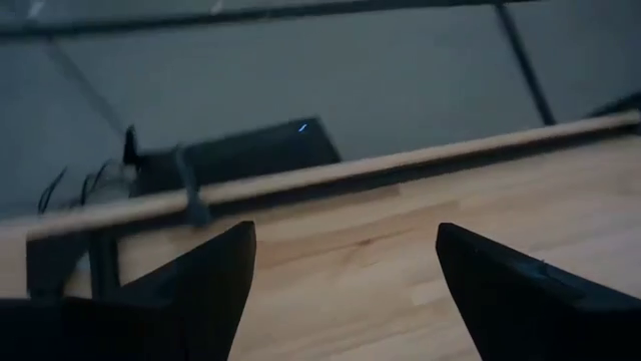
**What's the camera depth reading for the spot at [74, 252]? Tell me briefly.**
Around 0.34 metres.

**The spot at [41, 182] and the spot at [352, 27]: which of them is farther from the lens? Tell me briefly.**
The spot at [352, 27] is deeper.

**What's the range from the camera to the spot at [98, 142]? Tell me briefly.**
I'd estimate 1.21 metres.

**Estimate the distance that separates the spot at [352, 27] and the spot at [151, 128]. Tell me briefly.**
My estimate is 1.00 metres.

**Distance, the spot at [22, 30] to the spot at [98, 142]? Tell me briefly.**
I get 0.59 metres.

